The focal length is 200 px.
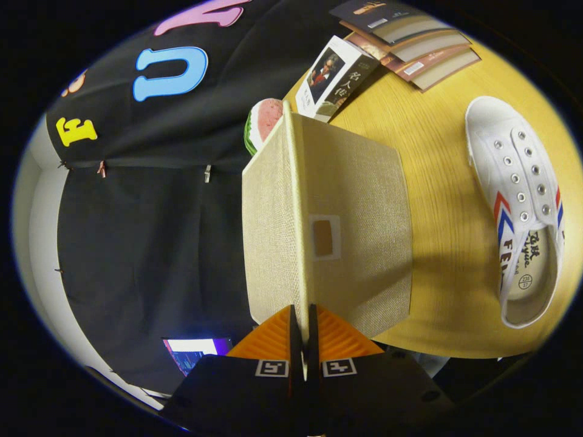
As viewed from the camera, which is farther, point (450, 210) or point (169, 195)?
point (169, 195)

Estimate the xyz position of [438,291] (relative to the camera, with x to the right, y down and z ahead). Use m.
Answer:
(0.191, 0.108, 0.191)

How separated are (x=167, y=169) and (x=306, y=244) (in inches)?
46.70

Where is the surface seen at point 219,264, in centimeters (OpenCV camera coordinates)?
(-38.4, 27.3, 98.1)

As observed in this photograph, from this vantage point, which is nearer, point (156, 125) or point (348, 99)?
point (348, 99)

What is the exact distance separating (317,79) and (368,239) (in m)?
0.400

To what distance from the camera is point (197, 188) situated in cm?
102.8

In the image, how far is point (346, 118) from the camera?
342mm

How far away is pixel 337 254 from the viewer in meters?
0.159

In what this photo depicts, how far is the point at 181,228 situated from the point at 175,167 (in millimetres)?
431

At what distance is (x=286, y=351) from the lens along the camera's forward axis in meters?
0.080

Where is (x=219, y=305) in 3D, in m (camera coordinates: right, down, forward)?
(-0.396, 0.529, 0.928)

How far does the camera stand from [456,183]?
0.565ft

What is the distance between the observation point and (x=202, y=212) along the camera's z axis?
101.2cm

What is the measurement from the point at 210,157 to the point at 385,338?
1.195 meters

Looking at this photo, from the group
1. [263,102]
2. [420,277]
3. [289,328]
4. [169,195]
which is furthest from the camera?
[169,195]

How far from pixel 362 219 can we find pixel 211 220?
97.7 cm

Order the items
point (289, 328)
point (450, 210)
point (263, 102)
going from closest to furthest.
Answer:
point (289, 328) → point (450, 210) → point (263, 102)

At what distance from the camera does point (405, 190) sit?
232mm

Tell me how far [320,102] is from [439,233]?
1.100ft

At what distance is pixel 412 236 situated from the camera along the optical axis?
0.233 metres

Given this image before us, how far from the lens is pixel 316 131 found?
6.50 inches

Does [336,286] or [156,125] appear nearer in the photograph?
[336,286]
